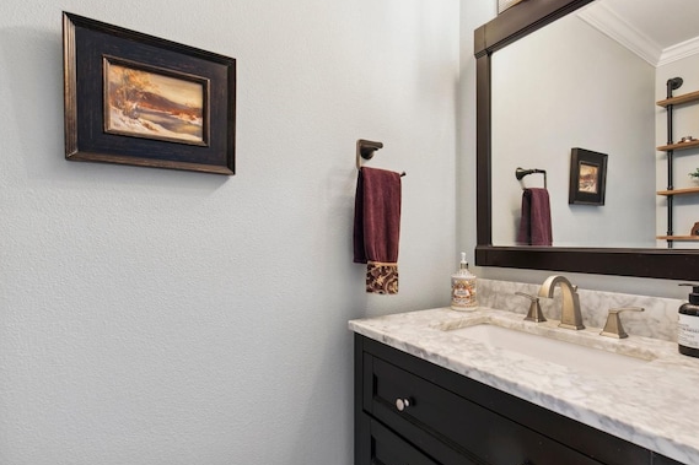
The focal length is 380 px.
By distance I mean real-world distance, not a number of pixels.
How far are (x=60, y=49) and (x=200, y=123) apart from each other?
33 centimetres

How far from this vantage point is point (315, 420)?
123 cm

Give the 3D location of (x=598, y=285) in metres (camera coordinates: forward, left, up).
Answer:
(1.14, -0.75, -0.16)

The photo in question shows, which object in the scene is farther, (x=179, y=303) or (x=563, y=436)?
(x=179, y=303)

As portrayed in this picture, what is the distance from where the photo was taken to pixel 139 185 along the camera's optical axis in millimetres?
986

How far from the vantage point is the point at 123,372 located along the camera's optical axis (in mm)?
954

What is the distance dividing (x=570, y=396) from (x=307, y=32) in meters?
1.22

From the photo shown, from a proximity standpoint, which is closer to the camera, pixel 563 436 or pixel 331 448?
pixel 563 436

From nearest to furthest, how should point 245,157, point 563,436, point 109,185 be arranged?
point 563,436, point 109,185, point 245,157

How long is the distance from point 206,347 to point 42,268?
1.42 ft

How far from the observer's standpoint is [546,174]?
130 centimetres

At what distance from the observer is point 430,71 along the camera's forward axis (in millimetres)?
1513

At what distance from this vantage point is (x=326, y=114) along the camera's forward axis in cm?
127

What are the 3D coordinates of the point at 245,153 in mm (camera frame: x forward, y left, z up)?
(1128, 307, 230)

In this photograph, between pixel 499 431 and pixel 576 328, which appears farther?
pixel 576 328

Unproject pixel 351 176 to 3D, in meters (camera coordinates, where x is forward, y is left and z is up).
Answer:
(1.32, -0.01, 0.19)

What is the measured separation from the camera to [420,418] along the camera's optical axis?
0.96 meters

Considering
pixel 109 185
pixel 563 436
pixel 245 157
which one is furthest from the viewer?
pixel 245 157

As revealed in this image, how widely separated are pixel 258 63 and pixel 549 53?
3.15 ft

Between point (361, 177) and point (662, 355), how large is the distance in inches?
35.8

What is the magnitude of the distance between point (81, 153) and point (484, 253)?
4.27ft

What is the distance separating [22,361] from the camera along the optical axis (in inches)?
33.6

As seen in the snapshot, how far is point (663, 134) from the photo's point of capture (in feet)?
3.27
